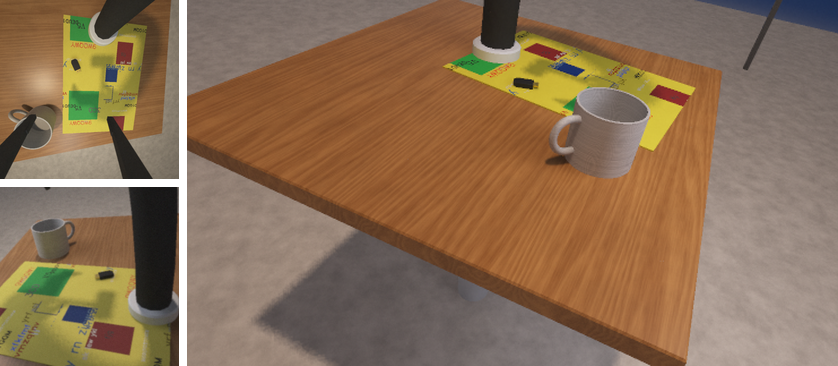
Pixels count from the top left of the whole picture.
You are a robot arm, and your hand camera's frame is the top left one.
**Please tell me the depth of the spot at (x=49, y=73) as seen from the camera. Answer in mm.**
284

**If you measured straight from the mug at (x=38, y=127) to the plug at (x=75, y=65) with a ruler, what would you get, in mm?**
237

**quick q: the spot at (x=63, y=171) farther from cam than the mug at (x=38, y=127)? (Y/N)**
Y

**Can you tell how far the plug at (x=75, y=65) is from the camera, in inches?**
11.3

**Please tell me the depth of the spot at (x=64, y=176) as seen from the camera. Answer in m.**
1.180

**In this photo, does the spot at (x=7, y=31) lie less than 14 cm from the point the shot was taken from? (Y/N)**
N

